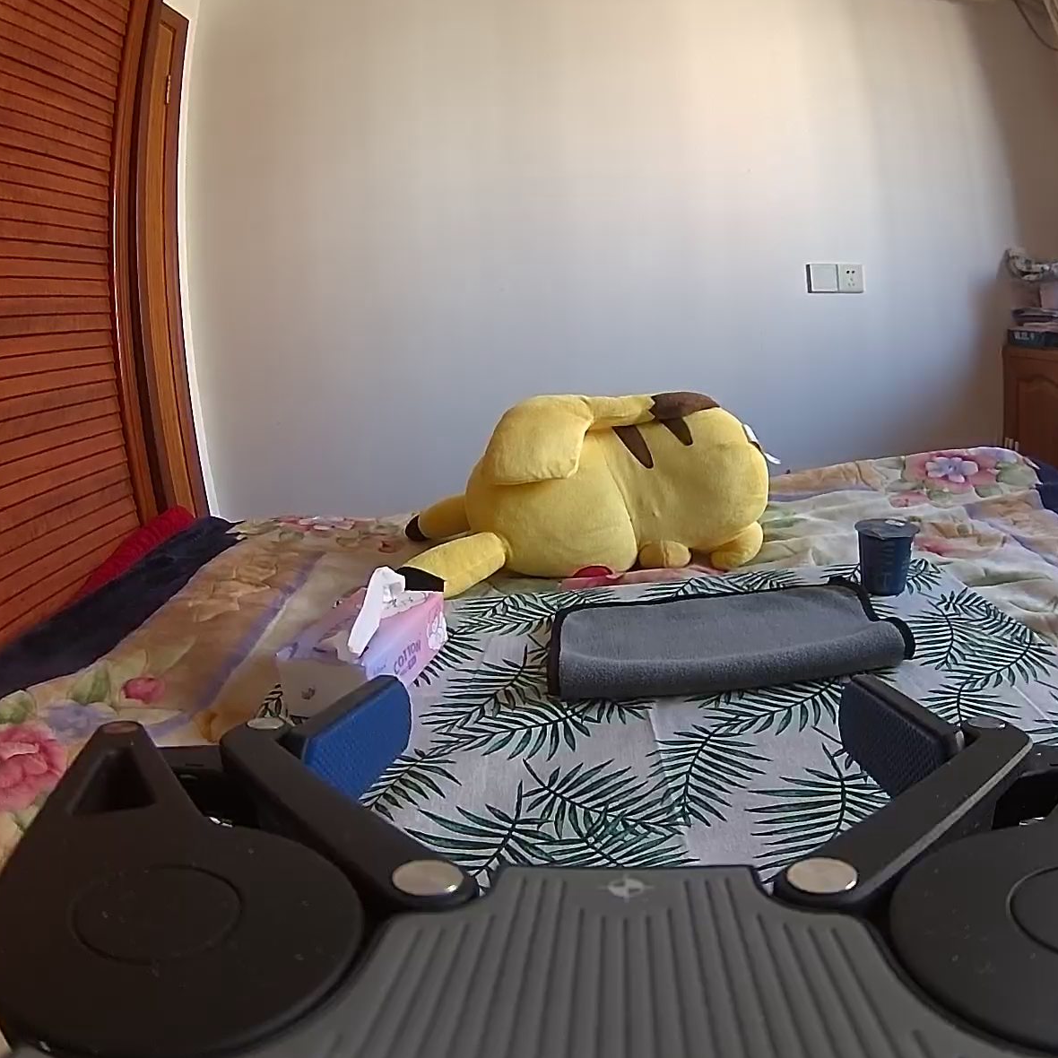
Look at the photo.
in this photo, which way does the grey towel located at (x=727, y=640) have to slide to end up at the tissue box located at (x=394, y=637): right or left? Left.
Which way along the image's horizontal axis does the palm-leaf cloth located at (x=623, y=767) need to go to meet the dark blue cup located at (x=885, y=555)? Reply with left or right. Right.
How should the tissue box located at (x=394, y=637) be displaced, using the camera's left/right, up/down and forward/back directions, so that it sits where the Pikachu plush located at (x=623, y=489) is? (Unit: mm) 175 millimeters to the right / 131 millimeters up / 311 millimeters forward.
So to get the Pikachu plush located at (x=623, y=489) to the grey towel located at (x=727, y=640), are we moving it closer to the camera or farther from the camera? Closer.
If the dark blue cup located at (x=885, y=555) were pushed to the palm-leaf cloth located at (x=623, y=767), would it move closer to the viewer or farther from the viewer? Closer.
